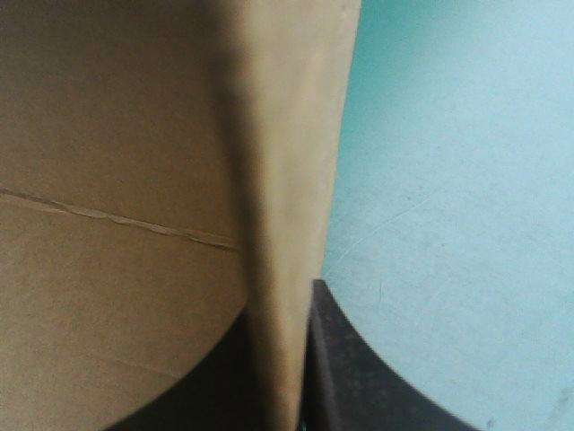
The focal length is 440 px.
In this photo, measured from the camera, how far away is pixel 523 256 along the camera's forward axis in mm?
238

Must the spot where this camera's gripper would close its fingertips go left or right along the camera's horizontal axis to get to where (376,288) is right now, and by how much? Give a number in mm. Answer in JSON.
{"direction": "right", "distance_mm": 46}

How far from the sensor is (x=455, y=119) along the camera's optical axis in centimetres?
27.2

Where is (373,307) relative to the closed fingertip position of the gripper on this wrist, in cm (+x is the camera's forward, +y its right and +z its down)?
(10.6, 4.4, 2.6)

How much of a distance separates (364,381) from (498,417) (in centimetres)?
17.6

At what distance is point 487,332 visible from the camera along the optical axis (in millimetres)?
223

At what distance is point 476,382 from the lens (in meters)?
0.214

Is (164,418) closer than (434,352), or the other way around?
(164,418)

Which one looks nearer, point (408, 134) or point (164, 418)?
point (164, 418)

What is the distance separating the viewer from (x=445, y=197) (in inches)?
9.90

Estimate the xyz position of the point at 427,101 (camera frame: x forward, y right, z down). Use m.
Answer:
(0.278, 0.088, -0.058)

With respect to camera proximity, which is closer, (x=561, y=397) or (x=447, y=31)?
(x=561, y=397)

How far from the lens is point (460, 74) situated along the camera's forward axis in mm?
285

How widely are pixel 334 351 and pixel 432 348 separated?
0.518 feet

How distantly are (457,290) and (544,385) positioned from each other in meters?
0.057

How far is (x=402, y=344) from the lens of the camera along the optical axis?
0.725 feet

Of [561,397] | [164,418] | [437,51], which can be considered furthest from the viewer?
[437,51]

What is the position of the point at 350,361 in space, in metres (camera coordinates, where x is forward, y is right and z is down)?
(0.080, 0.011, 0.030)

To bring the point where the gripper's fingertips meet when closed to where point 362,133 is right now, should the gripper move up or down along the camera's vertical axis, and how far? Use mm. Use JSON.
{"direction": "up", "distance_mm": 69}

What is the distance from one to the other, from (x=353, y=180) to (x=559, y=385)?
0.141 meters

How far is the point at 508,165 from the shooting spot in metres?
0.259

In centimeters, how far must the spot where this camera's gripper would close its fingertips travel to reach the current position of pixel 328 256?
11.8

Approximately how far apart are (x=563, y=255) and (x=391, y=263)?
9.1 centimetres

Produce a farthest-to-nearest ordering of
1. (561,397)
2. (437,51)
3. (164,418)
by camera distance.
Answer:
1. (437,51)
2. (561,397)
3. (164,418)

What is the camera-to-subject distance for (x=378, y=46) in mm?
295

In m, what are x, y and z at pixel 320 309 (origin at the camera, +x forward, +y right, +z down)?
(0.099, 0.008, 0.026)

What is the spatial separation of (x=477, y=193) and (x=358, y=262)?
8.0cm
